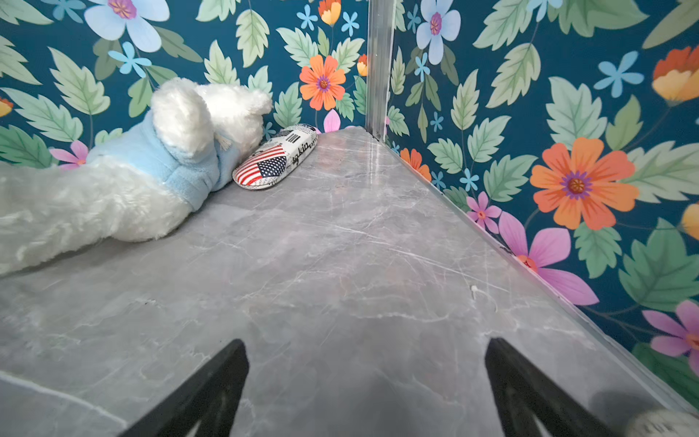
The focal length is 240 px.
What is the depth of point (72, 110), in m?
0.315
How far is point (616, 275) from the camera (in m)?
0.213
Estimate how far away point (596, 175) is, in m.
0.214
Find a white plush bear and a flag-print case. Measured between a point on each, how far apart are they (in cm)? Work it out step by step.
White plush bear: at (114, 189), depth: about 21.1 cm
Flag-print case: at (276, 158), depth: about 33.9 cm
Difference in the image plane: about 11.1 cm
Depth difference = 33.9 - 21.1 = 12.8 cm
Straight-line distance = sqrt(difference in the image plane^2 + depth difference^2) = sqrt(11.1^2 + 12.8^2) = 16.9 cm
